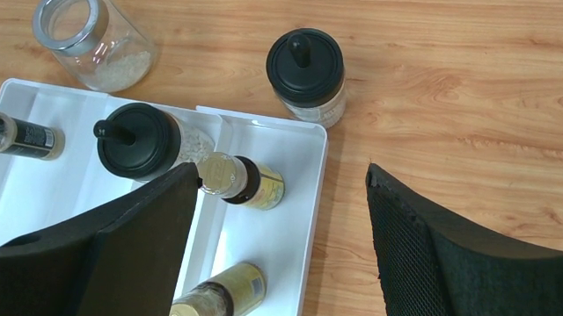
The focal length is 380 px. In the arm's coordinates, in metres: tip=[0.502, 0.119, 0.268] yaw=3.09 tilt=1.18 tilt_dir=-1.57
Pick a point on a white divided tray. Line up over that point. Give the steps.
White divided tray: pixel (23, 192)
Where the gripper would land: (321, 214)
Offset right in the image: about -0.339 m
Offset up in the image: about 0.027 m
Image right, in the arm's axes = (cos(yaw), sin(yaw)) = (cos(3.09), sin(3.09)) = (-0.999, 0.052)
Image up, in the arm's axes = (-sin(yaw), cos(yaw)) = (-0.052, -0.999)
Move = offset right * image right + offset up * image up = -0.339 * (-0.999, 0.052) + 0.027 * (-0.052, -0.999) = (0.337, -0.045) m
Target = tip + move = (0.502, 0.119) + (0.337, -0.045) = (0.839, 0.074) m
Distance to move = sqrt(0.337^2 + (-0.045)^2) = 0.340 m
Already lined up (within 0.02 m)? 0.340 >= 0.02, so no
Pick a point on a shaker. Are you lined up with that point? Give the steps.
Shaker: pixel (98, 45)
Where the gripper would land: (321, 214)
Offset right in the image: about -0.202 m
Offset up in the image: about 0.152 m
Image right, in the arm's axes = (cos(yaw), sin(yaw)) = (cos(3.09), sin(3.09)) = (-0.999, 0.052)
Image up, in the arm's axes = (-sin(yaw), cos(yaw)) = (-0.052, -0.999)
Move = offset right * image right + offset up * image up = -0.202 * (-0.999, 0.052) + 0.152 * (-0.052, -0.999) = (0.194, -0.162) m
Target = tip + move = (0.502, 0.119) + (0.194, -0.162) = (0.696, -0.043) m
Distance to move = sqrt(0.194^2 + (-0.162)^2) = 0.253 m
Lined up (within 0.02 m)? 0.253 >= 0.02, so no
